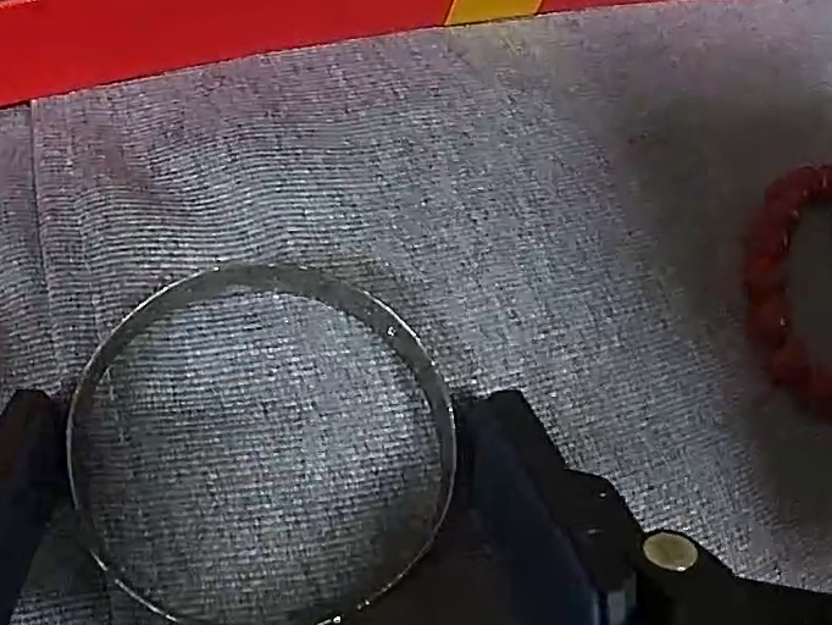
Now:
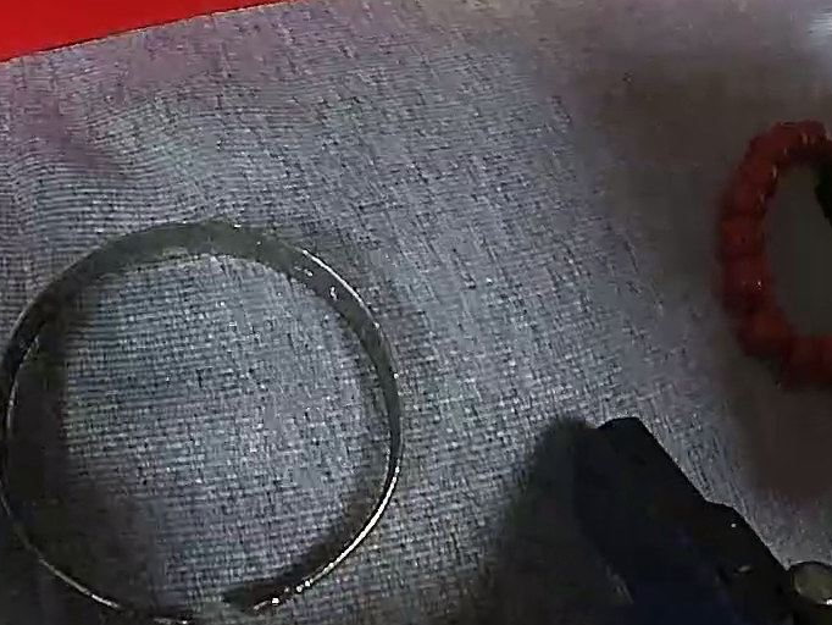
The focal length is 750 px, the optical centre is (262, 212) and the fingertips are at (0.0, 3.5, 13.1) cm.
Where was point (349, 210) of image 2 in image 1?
[403, 251]
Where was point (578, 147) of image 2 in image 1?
[615, 189]
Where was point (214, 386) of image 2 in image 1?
[279, 418]
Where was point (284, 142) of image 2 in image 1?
[341, 183]
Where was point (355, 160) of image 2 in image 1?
[408, 202]
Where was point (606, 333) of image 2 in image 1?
[641, 368]
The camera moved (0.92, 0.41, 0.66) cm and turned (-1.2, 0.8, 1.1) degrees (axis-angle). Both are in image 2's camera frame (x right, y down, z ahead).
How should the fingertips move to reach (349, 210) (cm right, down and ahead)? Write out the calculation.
In image 1: (403, 251)
Lens distortion: small
With the camera's turn undone = (403, 251) rotated by (1.2, -0.8, -1.1) degrees = (393, 233)
Disparity in x = 393 - 349 = 44 px
Pixels from centre = 393 - 262 = 131 px
Depth = (focal length × move right - pixels from centre × move ahead) / disparity = (750 × 0.92 - 131 × 0.66) / 44 = (690 - 86.46) / 44 = 603.54 / 44 = 13.7 cm
Right of the camera = (x - centre x) × depth / focal length = (349 - 262) × 13.7 / 750 = 1.6 cm
Down from the camera = (y - centre y) × depth / focal length = (210 - 212) × 13.7 / 750 = 0.0 cm
Offset = (right, down, depth) - fingertips = (1.6, 0.0, 13.7) - (0.0, 3.5, 13.1) = (1.6, -3.5, 0.6) cm
Between the fingers? no
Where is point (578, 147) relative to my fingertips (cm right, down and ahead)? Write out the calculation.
In image 1: (615, 189)
Lens distortion: too large to triangulate
Estimated depth ≈ 13.9 cm
Right of the camera ≈ 6.3 cm
Down from the camera ≈ -1.3 cm
Offset = (right, down, depth) - fingertips = (6.3, -1.3, 13.9) - (0.0, 3.5, 13.1) = (6.3, -4.8, 0.8) cm
Between the fingers? no
